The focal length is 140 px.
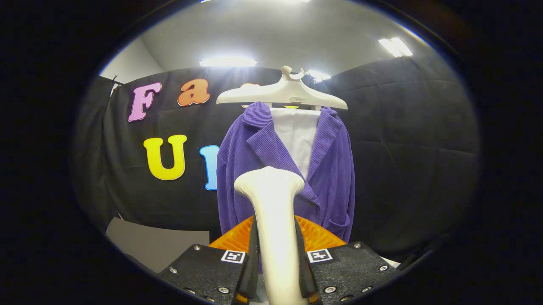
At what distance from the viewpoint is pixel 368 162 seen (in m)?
0.619

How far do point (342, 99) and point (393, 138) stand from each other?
0.435 m

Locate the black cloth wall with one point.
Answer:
(407, 148)

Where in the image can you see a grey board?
[152,243]

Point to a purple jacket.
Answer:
(328, 169)

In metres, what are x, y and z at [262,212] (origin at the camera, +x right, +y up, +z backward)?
(-0.012, -0.060, -0.123)

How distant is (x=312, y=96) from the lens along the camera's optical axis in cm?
31.9

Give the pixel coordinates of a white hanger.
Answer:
(282,94)

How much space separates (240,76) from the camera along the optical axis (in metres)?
0.781

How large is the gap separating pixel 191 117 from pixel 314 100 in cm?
72.5

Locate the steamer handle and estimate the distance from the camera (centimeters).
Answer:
(275, 228), 10.6 centimeters

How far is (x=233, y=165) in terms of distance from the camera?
0.274 m

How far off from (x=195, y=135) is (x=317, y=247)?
85.0 cm

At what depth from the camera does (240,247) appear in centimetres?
7.7

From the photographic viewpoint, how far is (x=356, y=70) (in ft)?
1.902

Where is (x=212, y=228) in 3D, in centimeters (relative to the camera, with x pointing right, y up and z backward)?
(-43.9, -57.2, -78.7)

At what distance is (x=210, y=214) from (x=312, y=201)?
0.783 metres

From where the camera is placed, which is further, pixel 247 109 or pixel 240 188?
pixel 247 109

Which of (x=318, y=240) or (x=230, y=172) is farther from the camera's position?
(x=230, y=172)

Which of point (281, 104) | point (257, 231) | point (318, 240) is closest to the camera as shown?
point (318, 240)

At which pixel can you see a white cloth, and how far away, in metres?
(299,135), 0.310 metres

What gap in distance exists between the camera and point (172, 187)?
0.675 meters

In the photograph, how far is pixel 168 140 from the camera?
0.651 m
